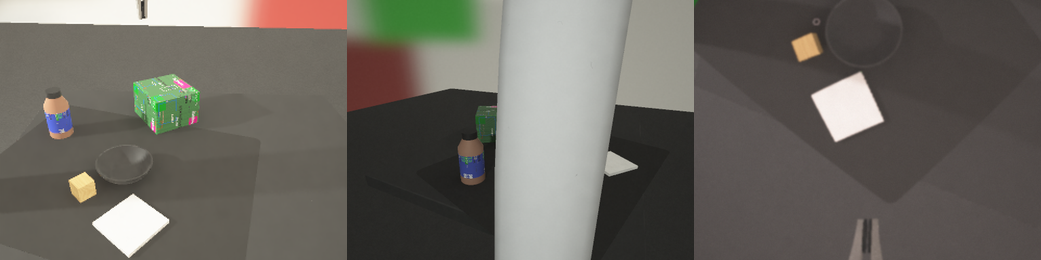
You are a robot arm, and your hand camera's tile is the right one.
How far off is the block located at 807,47 from the fingertips in each gripper direction (cm)?

9.5 cm left, 6.8 cm up and 27.2 cm forward to reach the block located at 807,47.

In which lateral direction, left or right, does the tile located at 847,106 sit relative to the gripper?

Left, that's it.

would 50 cm of forward travel leave the gripper short of the tile located at 847,106

No

